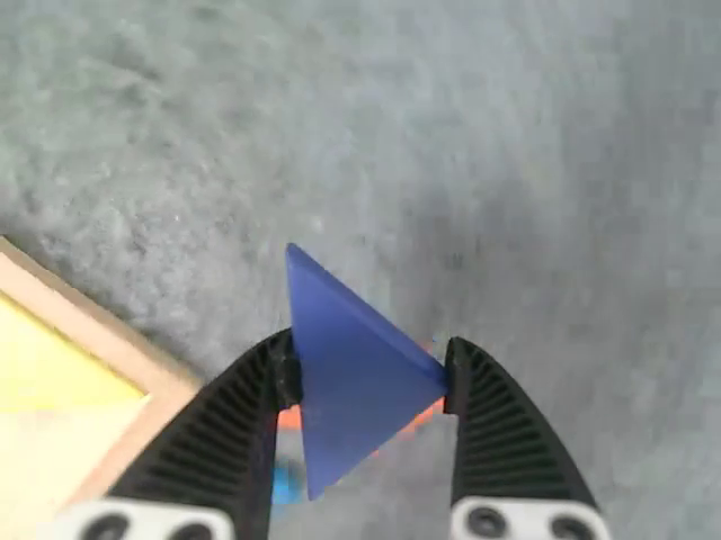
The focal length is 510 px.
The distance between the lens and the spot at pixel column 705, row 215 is 7.1 in.
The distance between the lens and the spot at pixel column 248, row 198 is 6.4 in.
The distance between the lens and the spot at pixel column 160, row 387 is 6.5 in.
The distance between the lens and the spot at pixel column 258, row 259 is 6.6 in.
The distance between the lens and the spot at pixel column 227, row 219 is 6.5 in.
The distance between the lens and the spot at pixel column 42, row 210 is 6.2 in.
